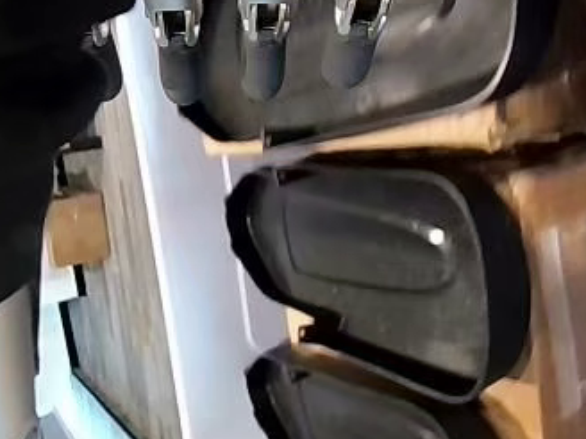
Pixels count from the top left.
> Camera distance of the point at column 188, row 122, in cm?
About 45.6 cm.
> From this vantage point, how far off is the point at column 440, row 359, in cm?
About 35.2 cm.
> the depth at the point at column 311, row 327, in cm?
Looks like 44.4 cm.
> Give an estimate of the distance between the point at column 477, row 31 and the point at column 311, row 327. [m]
Around 0.259 m.
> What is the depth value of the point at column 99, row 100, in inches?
The depth is 2.6 in.
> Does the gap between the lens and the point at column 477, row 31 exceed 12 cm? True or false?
True.
